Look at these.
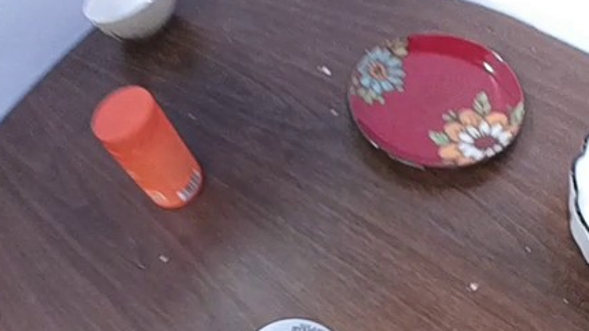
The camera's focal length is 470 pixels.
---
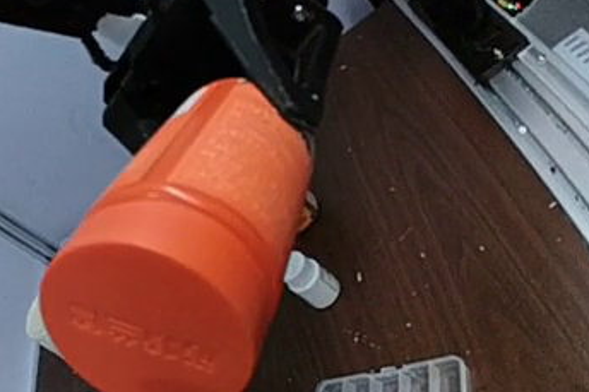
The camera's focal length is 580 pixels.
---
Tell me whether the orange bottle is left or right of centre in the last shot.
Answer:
Left
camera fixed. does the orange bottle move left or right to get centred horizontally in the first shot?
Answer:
Right
